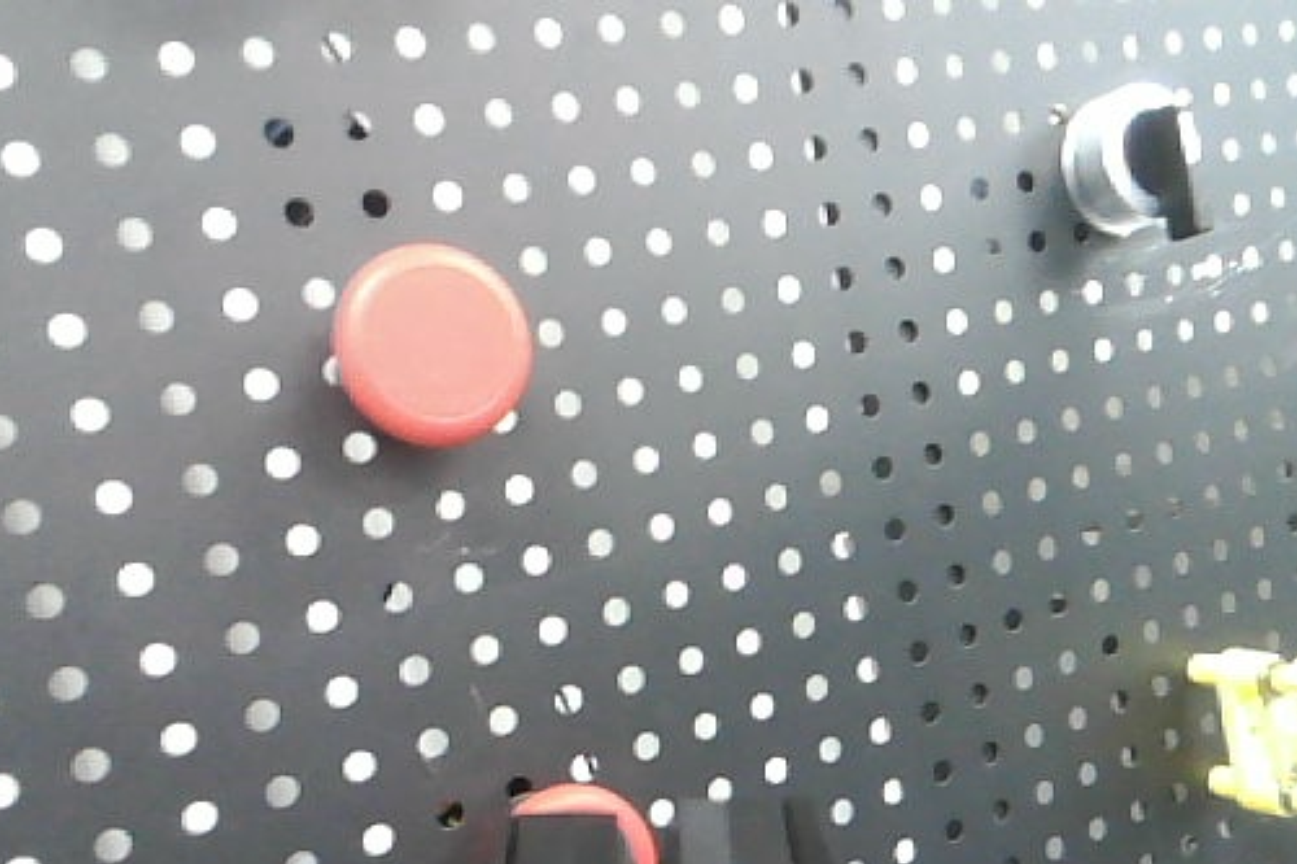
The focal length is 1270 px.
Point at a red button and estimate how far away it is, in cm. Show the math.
Position in the image: (434, 351)
Edge pixels: (358, 271), (503, 416)
Apparent size = sqrt((503 - 358)^2 + (416 - 271)^2) = 205 px
True size ≈ 4.0 cm
Depth = focal length * true size / apparent size = 1270 * 4.0 / 205 = 24.8 cm
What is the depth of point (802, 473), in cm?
31.5
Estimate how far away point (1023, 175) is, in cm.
34.7
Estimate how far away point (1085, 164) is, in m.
0.34
